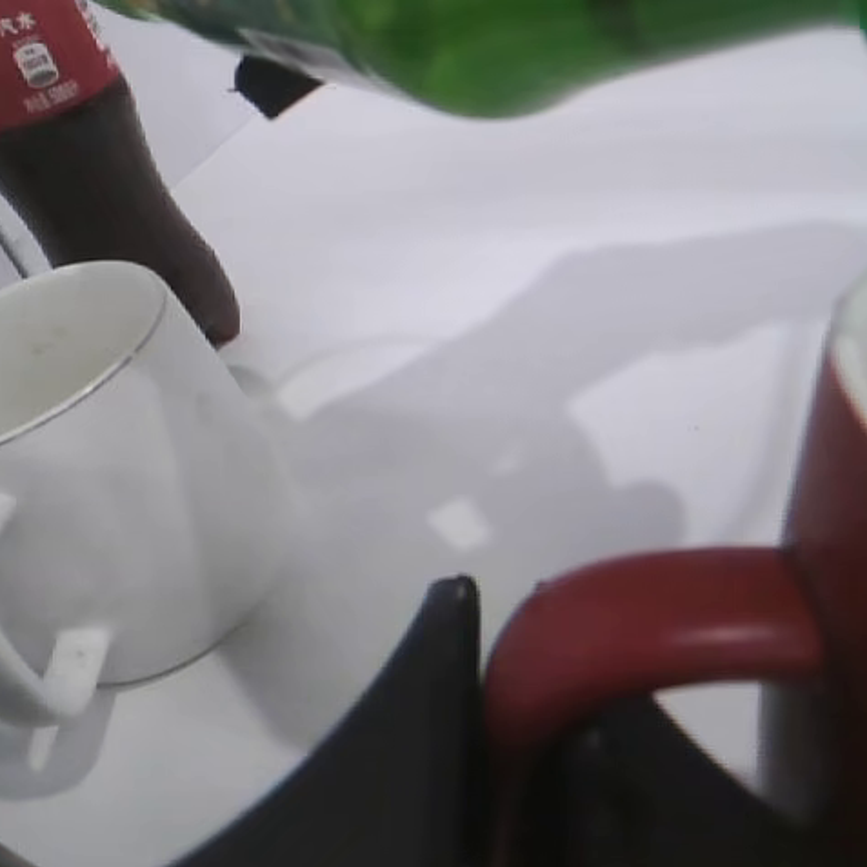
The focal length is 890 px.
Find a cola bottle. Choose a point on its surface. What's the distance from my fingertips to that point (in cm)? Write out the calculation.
Where the fingertips would meet: at (498, 641), depth ≈ 12.0 cm
Cola bottle: at (22, 77), depth ≈ 28.7 cm
Ahead = object depth − fingertip depth = 28.7 − 12.0 = 16.7 cm
Right of the fingertips ≈ -14.8 cm
Down from the fingertips ≈ -13.6 cm
Distance = √(ahead² + right² + down²) = √(16.7² + (-14.8)² + (-13.6)²) = 26.1 cm
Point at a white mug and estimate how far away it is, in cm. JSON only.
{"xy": [95, 480], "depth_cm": 21.6}
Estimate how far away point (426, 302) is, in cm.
36.5
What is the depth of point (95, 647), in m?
0.230
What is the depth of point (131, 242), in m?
0.334
